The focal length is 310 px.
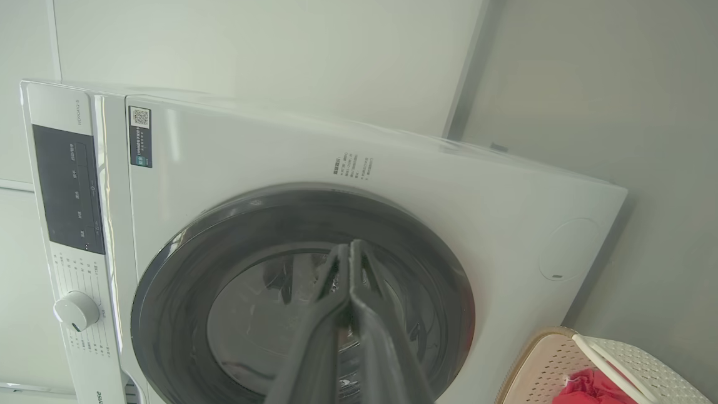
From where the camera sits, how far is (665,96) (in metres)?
0.431

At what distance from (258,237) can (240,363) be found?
0.241 metres

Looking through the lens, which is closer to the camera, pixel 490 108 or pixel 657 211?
pixel 657 211

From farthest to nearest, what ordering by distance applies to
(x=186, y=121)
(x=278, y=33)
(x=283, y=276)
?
(x=278, y=33), (x=283, y=276), (x=186, y=121)

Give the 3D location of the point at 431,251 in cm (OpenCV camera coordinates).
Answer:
(8.8, 6.1, 37.6)

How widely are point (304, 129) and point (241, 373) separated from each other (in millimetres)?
384

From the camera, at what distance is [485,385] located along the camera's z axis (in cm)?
55.5

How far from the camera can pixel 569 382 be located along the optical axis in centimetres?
46.0

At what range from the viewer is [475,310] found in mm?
483

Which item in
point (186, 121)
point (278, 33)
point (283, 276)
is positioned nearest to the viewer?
point (186, 121)

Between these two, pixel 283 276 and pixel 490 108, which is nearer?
pixel 283 276

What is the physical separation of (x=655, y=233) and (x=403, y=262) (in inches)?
14.47

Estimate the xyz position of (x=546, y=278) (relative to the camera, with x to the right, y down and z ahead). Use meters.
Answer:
(0.306, 0.125, 0.499)

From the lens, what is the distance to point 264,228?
0.342 metres

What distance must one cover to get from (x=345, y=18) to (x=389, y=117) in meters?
0.280

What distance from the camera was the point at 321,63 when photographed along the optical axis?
0.850 m

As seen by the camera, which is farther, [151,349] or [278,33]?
[278,33]

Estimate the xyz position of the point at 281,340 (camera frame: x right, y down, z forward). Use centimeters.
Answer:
(-12.5, 22.2, 47.3)

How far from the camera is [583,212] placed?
1.533ft

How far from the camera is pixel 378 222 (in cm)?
35.2

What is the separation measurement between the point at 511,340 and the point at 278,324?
40.9 cm

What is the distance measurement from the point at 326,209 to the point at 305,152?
0.069 m

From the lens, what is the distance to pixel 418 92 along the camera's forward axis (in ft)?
3.033
